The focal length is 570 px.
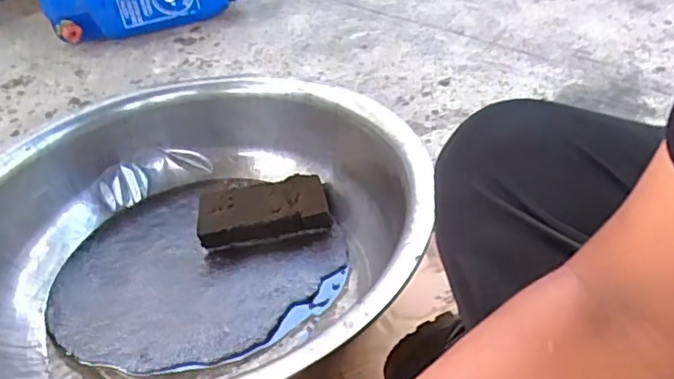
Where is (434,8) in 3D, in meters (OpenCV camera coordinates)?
(0.204, -0.384, 1.215)

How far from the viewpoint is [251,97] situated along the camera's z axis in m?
0.759

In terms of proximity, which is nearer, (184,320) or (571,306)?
(571,306)

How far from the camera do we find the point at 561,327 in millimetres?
310

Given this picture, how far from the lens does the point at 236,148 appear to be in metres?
0.773

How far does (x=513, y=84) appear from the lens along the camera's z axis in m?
0.947

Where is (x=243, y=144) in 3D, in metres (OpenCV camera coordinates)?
(-0.129, -0.062, 0.771)

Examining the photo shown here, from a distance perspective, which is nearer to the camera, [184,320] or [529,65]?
[184,320]

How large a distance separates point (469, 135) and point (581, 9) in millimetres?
854

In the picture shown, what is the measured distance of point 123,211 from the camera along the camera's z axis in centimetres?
76.6

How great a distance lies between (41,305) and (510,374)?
21.24 inches

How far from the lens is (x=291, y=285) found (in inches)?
25.25

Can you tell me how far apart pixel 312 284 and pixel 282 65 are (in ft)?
1.846

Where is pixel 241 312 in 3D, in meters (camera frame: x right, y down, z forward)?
(-0.105, 0.133, 0.620)

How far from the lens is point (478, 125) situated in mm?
446

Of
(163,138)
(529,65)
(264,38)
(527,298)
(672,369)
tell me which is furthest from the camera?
(264,38)

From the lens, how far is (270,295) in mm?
633

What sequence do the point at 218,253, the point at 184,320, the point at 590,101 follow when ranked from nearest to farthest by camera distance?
the point at 184,320
the point at 218,253
the point at 590,101

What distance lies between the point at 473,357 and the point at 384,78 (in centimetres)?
74.5

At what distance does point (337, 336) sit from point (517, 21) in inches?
35.91

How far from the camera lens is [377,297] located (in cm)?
43.6

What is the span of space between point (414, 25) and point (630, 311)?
0.943m

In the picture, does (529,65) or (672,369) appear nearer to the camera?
(672,369)
